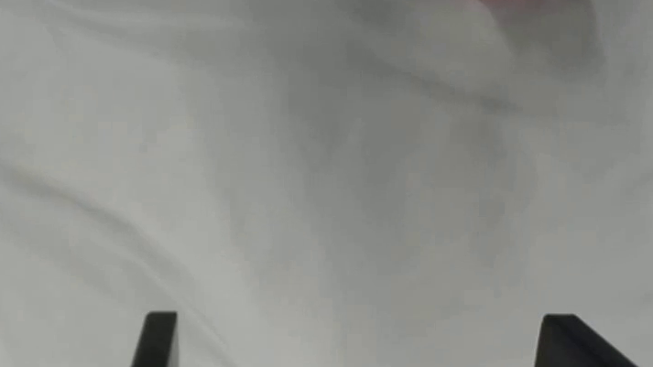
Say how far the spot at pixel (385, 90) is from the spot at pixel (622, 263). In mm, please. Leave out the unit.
115
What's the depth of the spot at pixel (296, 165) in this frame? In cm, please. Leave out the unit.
26.1
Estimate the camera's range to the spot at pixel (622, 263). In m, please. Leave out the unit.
0.276
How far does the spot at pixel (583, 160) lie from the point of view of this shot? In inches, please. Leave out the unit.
10.5
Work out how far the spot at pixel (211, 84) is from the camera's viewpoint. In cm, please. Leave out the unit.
25.2
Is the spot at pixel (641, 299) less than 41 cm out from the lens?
Yes.
